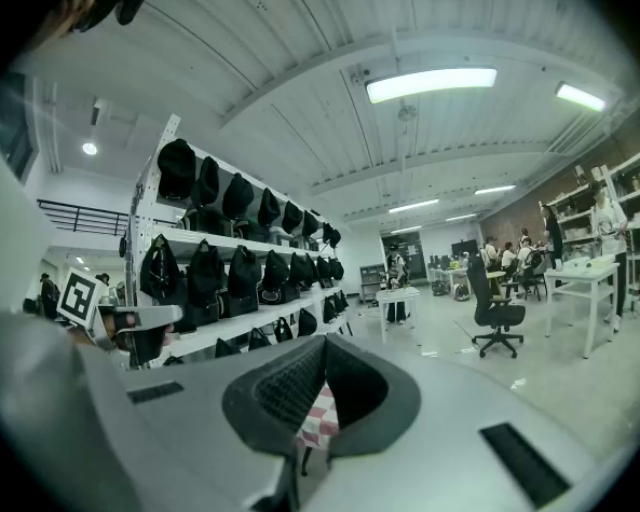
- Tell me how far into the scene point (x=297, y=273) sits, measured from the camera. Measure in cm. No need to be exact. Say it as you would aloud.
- One hundred twelve centimetres
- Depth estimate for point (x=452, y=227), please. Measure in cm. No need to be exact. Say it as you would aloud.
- Three hundred seventy-eight centimetres
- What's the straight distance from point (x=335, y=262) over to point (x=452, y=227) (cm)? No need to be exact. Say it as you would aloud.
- Four hundred fourteen centimetres
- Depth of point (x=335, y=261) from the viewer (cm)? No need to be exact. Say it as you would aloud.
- One hundred eighty-five centimetres
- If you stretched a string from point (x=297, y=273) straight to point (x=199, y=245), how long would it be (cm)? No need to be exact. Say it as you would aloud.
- Sixty-six centimetres
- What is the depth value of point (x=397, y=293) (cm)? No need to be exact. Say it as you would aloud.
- Two hundred thirty centimetres
